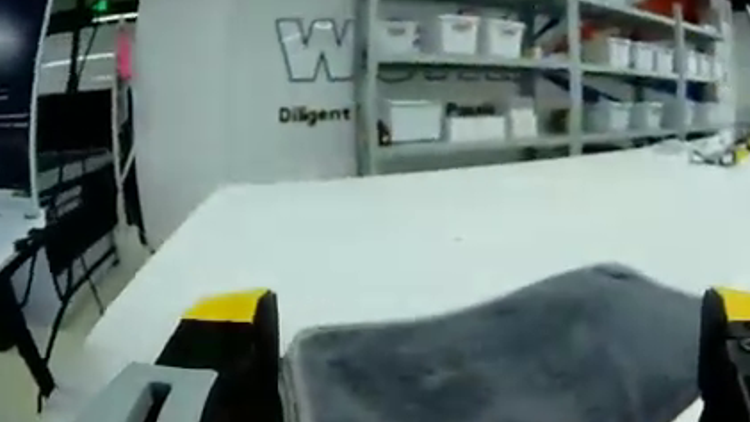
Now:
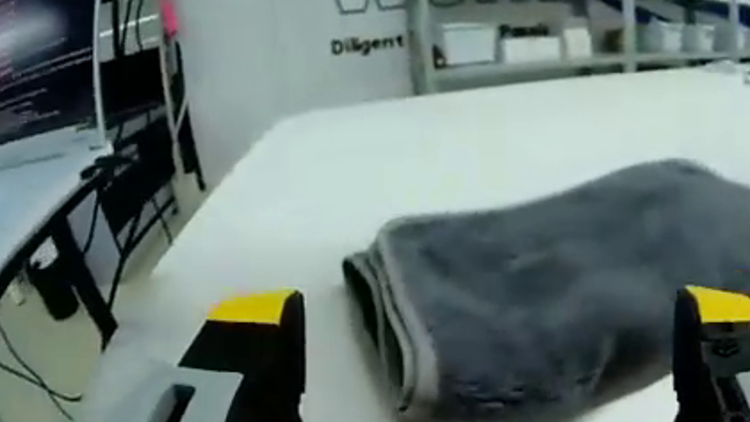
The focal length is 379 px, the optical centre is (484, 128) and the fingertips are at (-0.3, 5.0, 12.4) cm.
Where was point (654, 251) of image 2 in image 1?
[574, 371]
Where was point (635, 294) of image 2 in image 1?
[546, 420]
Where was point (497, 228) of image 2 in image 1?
[417, 340]
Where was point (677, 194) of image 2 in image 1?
[606, 307]
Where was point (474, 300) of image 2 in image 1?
[380, 420]
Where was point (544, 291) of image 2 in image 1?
[455, 413]
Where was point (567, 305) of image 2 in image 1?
out of view
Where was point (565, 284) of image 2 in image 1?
[477, 406]
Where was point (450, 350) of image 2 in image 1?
out of view
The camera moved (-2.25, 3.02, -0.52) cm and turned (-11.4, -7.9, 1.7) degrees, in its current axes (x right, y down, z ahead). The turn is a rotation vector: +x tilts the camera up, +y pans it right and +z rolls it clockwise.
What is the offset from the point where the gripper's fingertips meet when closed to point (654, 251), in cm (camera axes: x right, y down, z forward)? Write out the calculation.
Same point in image 1: (574, 371)
Lens distortion: too large to triangulate
Estimated depth ≈ 22.5 cm
Right of the camera ≈ 11.4 cm
Down from the camera ≈ 8.2 cm
From the fingertips = (right, down, depth) - fingertips = (11.4, 8.2, 22.5) - (-0.3, 5.0, 12.4) = (11.7, 3.2, 10.1) cm
If I closed now, would that point be between the fingertips? no
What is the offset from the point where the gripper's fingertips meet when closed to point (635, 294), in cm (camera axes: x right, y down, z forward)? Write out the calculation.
Same point in image 1: (546, 420)
Lens distortion: too large to triangulate
Estimated depth ≈ 18.1 cm
Right of the camera ≈ 8.3 cm
Down from the camera ≈ 9.1 cm
From the fingertips = (right, down, depth) - fingertips = (8.3, 9.1, 18.1) - (-0.3, 5.0, 12.4) = (8.6, 4.1, 5.7) cm
If I closed now, would that point be between the fingertips? no
